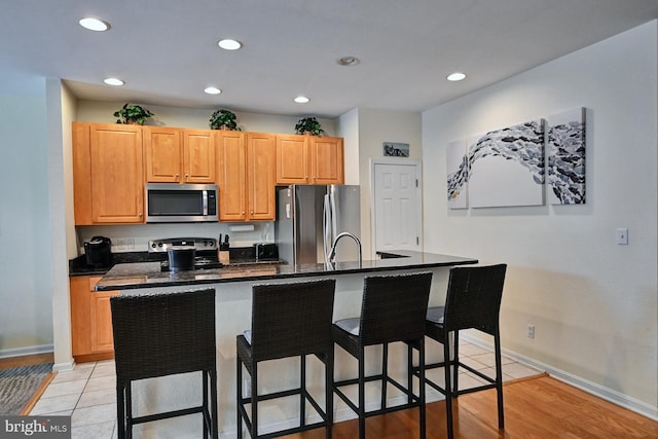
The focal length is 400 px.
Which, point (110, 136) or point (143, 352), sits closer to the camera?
point (143, 352)

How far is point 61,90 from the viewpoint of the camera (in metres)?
3.57

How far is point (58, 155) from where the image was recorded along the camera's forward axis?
140 inches

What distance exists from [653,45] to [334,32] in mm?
2125

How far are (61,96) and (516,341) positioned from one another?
15.6 ft

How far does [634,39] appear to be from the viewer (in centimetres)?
275

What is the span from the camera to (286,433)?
80.2 inches

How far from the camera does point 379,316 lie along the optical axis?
2.21m

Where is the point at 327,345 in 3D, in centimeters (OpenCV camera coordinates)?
(-1, 68, 213)

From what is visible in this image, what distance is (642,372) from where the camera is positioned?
274 cm

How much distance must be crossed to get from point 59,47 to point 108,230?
6.64 ft

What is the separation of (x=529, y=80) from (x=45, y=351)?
17.9ft

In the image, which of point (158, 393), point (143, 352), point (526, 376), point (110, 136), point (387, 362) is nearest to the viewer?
point (143, 352)

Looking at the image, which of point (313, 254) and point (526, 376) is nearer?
point (526, 376)

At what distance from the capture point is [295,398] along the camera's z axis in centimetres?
257

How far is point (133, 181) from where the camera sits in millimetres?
4113

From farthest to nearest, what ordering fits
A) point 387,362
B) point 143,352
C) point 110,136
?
point 110,136 > point 387,362 > point 143,352

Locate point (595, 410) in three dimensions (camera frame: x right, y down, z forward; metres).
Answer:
(1.86, 1.33, 2.77)

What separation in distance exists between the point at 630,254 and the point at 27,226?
5387mm

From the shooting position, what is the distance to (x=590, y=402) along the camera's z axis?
9.50ft

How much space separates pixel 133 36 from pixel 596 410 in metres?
4.12

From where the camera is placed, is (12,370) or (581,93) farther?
(12,370)

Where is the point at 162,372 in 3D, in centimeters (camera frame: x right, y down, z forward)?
(-78, 72, 186)
